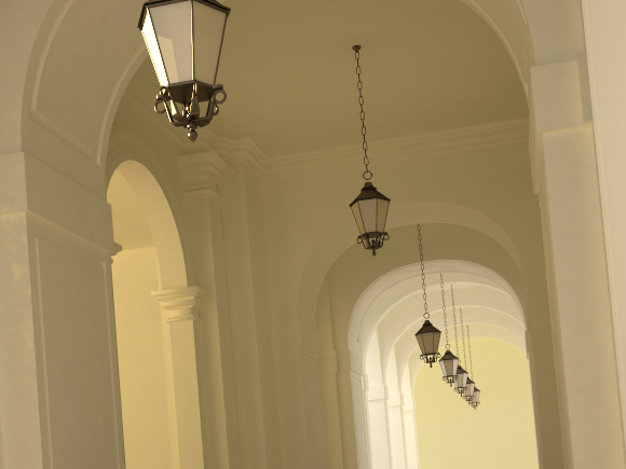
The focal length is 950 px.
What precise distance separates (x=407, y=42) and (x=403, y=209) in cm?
400

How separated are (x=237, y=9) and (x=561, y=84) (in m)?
5.41

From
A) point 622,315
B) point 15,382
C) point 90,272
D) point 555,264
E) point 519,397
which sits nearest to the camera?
point 622,315

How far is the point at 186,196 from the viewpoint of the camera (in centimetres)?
1400

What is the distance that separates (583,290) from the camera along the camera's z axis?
5.95 m

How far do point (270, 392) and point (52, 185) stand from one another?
7.77m

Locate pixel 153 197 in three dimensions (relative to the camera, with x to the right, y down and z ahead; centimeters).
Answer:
(-213, -47, 1297)

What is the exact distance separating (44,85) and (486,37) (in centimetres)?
631

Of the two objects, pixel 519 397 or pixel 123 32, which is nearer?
pixel 123 32

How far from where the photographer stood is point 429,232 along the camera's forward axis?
19.6 metres

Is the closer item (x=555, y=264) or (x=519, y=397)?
(x=555, y=264)

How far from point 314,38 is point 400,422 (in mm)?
21725

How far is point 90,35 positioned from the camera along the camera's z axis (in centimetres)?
777

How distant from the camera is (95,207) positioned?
804 cm

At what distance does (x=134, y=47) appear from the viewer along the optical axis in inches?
328

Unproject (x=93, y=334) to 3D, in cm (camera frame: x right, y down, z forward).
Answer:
(-178, 80, 765)

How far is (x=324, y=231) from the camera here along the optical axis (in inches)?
603

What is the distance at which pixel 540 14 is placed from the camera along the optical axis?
6.41m

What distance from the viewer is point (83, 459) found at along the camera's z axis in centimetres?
709

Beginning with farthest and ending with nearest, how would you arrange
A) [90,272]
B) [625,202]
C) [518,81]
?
[518,81] → [90,272] → [625,202]

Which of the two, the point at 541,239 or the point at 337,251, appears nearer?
the point at 541,239

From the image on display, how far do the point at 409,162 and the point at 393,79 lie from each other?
8.06 ft

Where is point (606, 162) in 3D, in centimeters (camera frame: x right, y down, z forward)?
(83, -20, 277)
